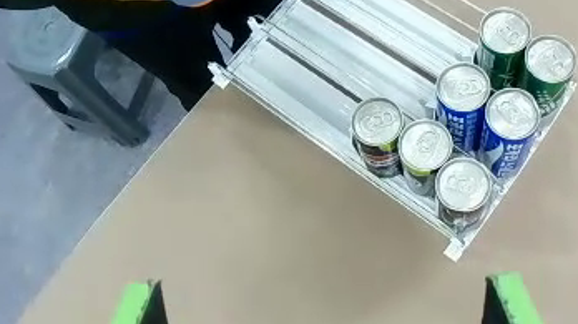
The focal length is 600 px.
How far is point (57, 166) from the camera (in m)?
1.782
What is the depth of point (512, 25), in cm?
56.9
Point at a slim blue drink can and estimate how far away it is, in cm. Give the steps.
Pixel: (514, 118)
Edge pixels: (484, 130), (533, 137)
Apparent span = sqrt((533 - 484)^2 + (137 - 130)^2) = 49 px
True span ≈ 4.7 cm
Depth = focal length * true span / apparent span = 600 * 4.7 / 49 = 57.6 cm
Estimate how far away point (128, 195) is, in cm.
72.6
